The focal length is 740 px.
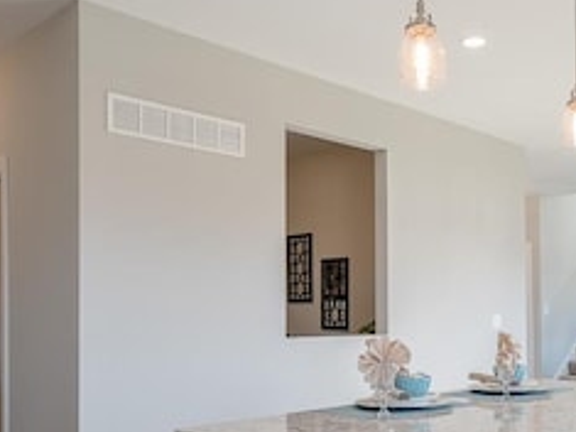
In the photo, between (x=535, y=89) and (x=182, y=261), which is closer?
(x=182, y=261)

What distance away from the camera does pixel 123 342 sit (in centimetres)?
380

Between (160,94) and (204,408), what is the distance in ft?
5.41

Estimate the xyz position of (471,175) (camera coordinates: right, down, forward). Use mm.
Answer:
(1458, -318, 5752)

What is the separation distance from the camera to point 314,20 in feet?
12.9

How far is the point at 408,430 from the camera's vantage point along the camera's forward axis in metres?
1.86

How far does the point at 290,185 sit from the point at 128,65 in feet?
9.72

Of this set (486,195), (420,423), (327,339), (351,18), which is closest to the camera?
(420,423)

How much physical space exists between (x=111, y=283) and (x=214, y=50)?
141 centimetres

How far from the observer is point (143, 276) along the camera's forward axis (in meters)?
3.91

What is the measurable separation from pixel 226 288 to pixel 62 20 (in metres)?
1.53

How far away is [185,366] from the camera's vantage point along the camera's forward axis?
3.99 m

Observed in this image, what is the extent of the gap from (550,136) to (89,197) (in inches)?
150

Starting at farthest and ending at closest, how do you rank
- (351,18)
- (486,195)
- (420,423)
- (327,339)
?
1. (486,195)
2. (327,339)
3. (351,18)
4. (420,423)

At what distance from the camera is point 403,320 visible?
5047mm

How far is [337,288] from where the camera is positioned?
6.23m

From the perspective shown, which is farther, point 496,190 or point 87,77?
point 496,190

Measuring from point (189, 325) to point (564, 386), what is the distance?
80.8 inches

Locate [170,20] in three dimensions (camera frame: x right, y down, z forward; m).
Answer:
(-0.55, -0.96, 4.09)

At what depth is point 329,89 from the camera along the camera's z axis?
4853mm

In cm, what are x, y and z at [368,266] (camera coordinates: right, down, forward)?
(68, 42, 603)

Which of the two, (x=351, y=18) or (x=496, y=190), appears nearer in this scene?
(x=351, y=18)

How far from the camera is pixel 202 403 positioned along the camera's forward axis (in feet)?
13.2
